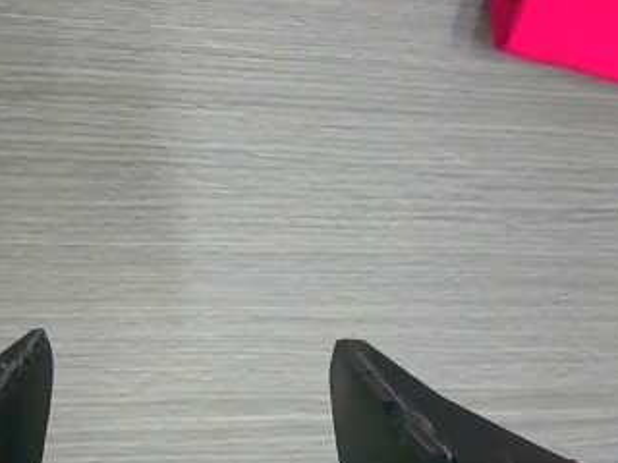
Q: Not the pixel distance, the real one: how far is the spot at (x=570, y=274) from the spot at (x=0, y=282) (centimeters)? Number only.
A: 25.0
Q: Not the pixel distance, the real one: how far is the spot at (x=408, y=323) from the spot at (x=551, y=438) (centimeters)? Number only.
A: 9.8
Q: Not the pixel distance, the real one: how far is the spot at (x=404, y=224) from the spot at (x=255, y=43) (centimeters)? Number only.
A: 9.9
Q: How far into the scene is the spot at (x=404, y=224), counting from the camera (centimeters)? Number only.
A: 33.2
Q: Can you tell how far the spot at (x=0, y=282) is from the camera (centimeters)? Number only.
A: 28.5
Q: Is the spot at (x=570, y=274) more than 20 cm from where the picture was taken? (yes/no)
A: yes
